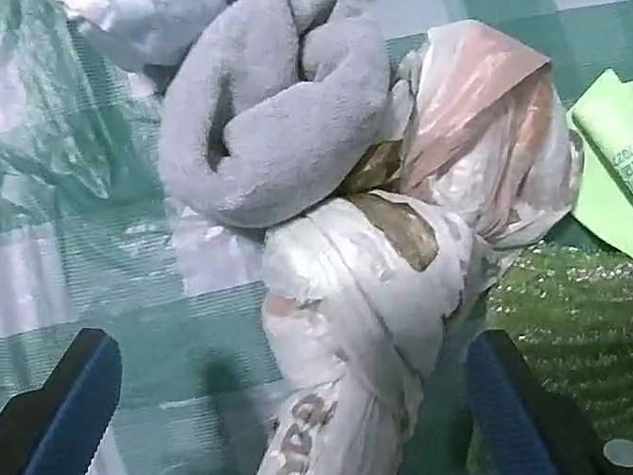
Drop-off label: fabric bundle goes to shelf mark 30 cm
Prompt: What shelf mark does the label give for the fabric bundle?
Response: 30 cm

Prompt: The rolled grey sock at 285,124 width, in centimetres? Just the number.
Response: 4.6

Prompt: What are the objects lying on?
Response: They are lying on a green and white checked cloth or sheet.

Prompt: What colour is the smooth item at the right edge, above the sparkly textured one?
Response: It is bright lime green.

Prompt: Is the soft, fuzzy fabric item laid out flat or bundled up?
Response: It is bundled up.

